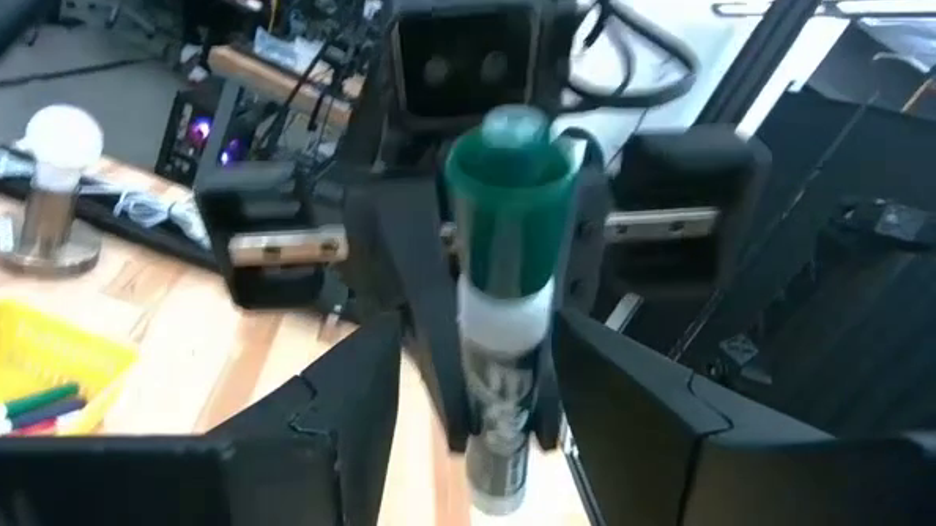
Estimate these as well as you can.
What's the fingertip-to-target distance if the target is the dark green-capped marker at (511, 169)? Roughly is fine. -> 2 inches
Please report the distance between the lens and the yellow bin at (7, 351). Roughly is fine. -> 15 inches
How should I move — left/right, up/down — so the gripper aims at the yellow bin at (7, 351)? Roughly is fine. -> left: 13 inches and down: 6 inches
